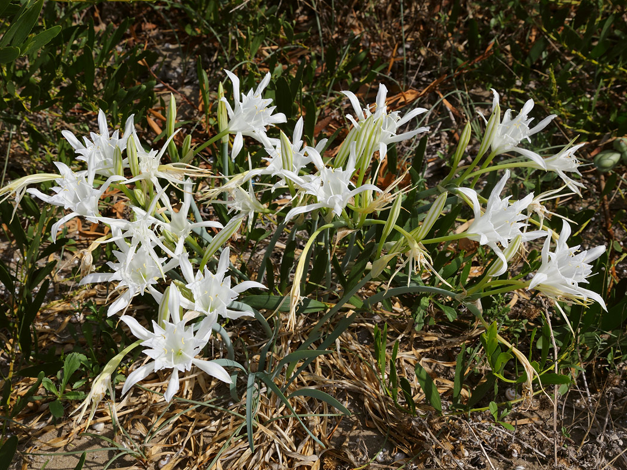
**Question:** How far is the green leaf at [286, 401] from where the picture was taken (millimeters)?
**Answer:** I'd say 782 mm.

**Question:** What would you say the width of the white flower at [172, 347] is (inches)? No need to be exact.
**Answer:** Approximately 4 in.

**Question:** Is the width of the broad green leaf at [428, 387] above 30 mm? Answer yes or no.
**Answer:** no

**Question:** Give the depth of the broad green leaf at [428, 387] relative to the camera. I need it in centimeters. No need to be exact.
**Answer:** Maybe 82 cm.

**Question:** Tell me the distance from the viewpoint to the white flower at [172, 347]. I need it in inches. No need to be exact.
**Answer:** It's roughly 26 in from the lens.

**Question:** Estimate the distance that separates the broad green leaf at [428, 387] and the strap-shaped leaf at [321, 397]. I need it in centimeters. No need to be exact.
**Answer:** approx 14 cm

